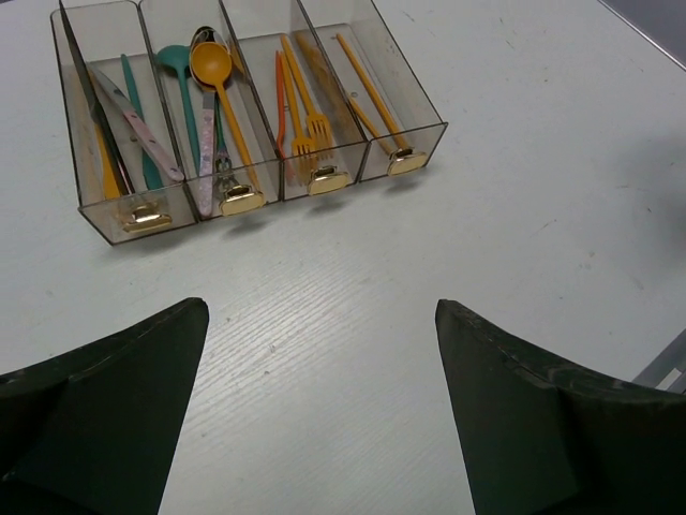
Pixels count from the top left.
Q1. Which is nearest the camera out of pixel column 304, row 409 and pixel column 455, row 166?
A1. Pixel column 304, row 409, it seems.

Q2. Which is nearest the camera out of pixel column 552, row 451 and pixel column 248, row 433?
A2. Pixel column 552, row 451, it seems.

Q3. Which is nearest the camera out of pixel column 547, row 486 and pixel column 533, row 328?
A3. Pixel column 547, row 486, it seems.

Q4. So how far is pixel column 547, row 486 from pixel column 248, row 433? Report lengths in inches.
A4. Close to 11.2 inches.

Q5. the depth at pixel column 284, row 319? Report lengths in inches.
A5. 14.2 inches, roughly.

